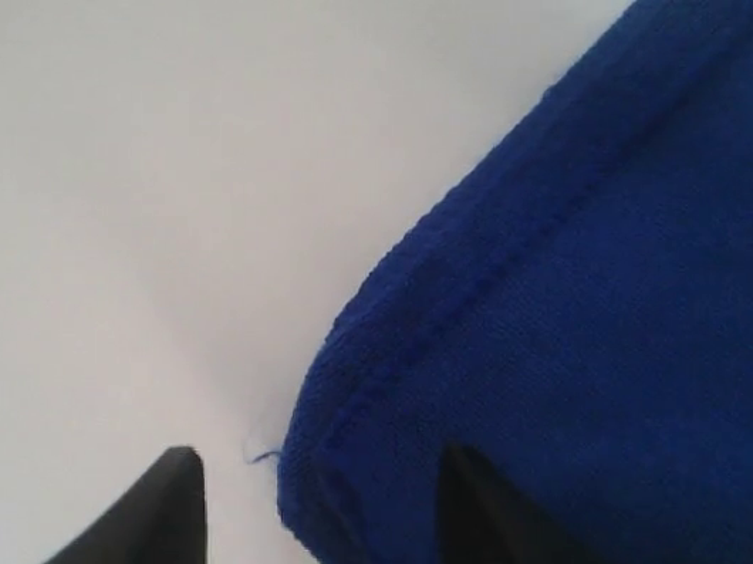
left-right and up-down from the tool axis to the towel near (x=596, y=283) ... 2.5 inches to the right, 0.8 inches up.
fingers to the towel near (x=596, y=283) forward along the tool axis ... 2.0 inches.
